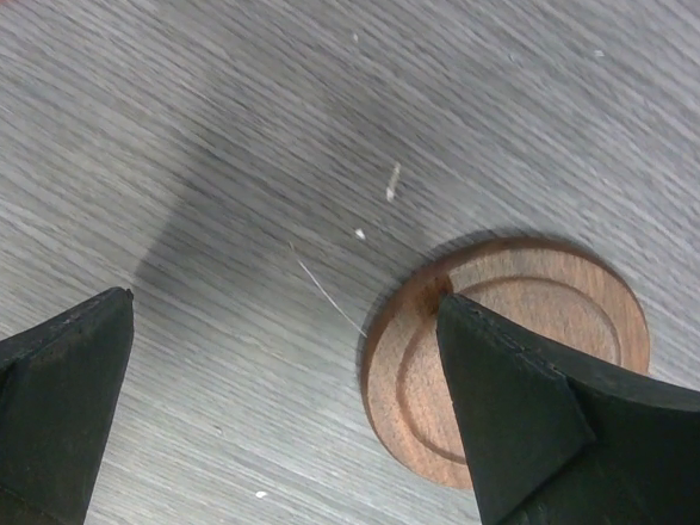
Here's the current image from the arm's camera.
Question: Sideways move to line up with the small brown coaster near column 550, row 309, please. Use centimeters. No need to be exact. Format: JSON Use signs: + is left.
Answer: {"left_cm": -8}

